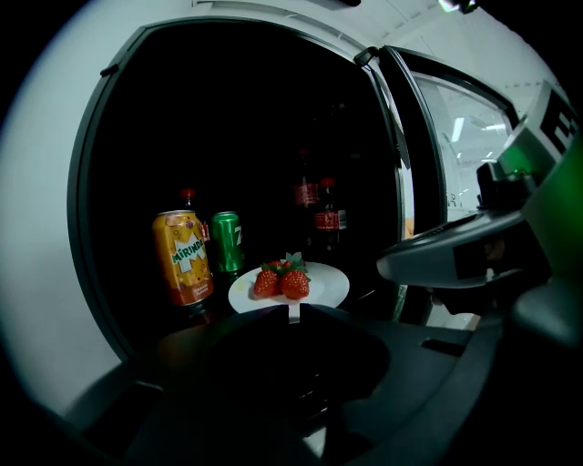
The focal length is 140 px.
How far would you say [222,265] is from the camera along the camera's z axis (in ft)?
0.721

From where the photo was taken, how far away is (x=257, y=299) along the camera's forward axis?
0.458 ft

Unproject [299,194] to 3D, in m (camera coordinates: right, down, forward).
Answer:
(0.013, -0.078, 0.262)

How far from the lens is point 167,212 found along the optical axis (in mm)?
110

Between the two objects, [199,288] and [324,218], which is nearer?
[199,288]

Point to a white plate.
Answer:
(329,287)

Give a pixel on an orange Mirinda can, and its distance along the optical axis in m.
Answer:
(183,258), 0.118 m

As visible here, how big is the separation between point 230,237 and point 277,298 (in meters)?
0.135

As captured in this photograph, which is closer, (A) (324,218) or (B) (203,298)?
(B) (203,298)

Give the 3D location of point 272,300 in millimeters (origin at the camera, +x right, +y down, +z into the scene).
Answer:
(-21, 72, 137)

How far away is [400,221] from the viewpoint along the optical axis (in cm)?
18.0

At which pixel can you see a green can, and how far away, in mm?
[227,240], 218 mm

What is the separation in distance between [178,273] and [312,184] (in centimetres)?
24.9

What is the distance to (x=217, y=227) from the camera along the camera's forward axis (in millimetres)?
210

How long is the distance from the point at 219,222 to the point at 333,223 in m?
0.188

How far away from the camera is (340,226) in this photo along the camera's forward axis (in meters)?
0.218

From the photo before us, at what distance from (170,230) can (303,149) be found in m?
0.266

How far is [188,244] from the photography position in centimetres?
12.3

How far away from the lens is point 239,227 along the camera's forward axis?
0.757 ft
